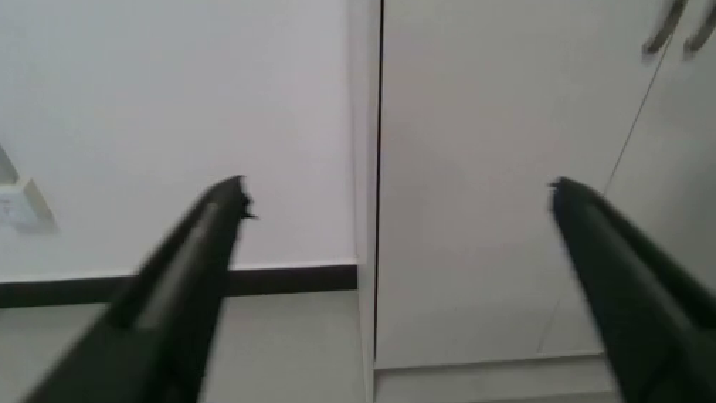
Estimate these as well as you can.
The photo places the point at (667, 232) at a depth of 18in.
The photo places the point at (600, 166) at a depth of 16in.
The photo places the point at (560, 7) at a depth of 12in.
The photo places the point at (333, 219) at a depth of 28in.
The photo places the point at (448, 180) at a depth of 15in.
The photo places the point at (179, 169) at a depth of 25in.
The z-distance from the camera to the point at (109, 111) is 23in.
